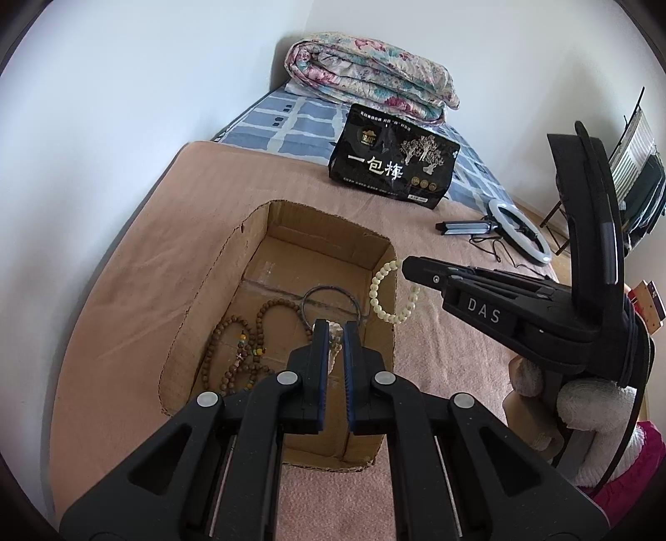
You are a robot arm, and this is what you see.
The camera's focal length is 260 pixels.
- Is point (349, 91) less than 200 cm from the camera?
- yes
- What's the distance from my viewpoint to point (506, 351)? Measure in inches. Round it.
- I'd say 13 in.
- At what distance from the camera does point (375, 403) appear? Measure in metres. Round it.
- 0.07 m from the camera.
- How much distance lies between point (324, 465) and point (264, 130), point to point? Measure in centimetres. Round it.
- 70 cm
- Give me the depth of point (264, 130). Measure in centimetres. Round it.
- 60 cm or so.
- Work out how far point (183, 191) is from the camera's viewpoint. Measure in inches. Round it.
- That's 14 in.
